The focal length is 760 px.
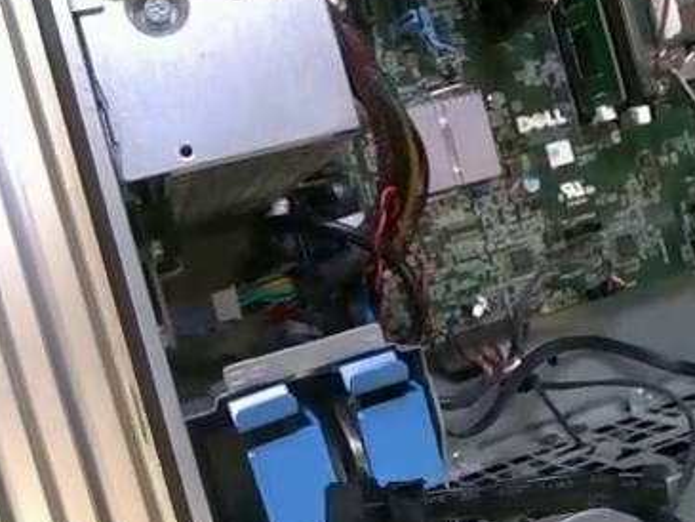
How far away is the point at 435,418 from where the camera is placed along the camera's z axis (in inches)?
8.42

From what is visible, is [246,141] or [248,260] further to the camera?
[248,260]

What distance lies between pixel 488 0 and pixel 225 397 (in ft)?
0.747

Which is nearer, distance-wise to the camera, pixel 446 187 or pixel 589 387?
pixel 446 187

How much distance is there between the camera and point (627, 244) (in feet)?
1.249

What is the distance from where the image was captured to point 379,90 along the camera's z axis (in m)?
0.279

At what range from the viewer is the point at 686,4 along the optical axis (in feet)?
1.310

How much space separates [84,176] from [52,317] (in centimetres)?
16.7

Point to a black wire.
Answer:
[543, 490]

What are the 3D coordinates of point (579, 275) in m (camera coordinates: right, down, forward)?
(0.113, 0.007, 0.374)

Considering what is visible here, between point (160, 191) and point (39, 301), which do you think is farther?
point (39, 301)

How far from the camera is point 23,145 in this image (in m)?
0.337

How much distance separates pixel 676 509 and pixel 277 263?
0.603 feet

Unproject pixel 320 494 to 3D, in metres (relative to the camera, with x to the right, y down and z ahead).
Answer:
(-0.007, 0.061, 0.196)

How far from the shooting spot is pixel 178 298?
20.8 centimetres

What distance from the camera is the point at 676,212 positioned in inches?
15.43

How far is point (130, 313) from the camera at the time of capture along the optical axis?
0.177m

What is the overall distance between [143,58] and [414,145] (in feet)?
0.407
